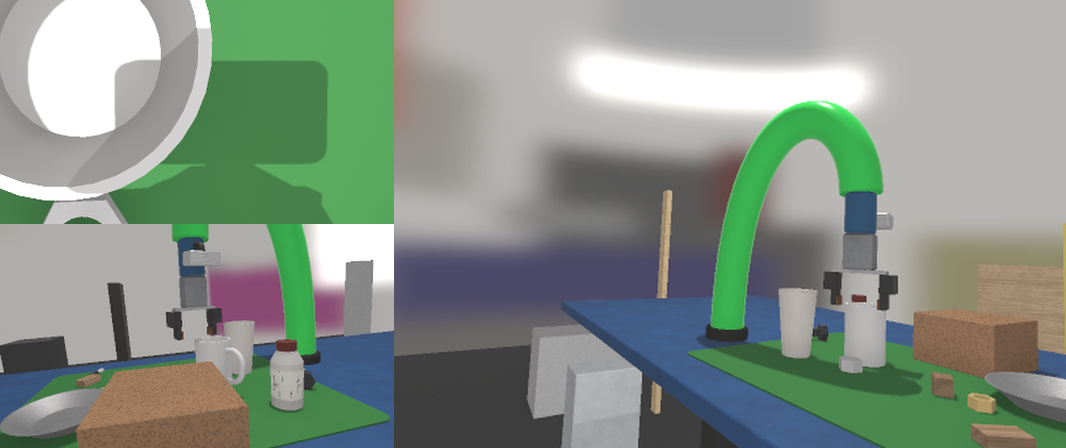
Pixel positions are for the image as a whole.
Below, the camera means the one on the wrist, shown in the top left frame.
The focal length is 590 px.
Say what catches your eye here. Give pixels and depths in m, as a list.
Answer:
- mug [58, 42]: 0.214 m

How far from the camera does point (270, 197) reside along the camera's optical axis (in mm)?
235

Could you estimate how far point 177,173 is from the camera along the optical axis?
22.9 centimetres

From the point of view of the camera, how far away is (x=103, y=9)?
21.6 cm

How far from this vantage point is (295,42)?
232 mm

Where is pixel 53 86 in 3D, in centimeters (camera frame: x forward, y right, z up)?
(21.5, -5.3, 0.9)

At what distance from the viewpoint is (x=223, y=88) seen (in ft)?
0.75

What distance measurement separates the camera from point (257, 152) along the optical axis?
233 mm

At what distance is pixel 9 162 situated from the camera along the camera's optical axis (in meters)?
0.14

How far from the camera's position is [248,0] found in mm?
228
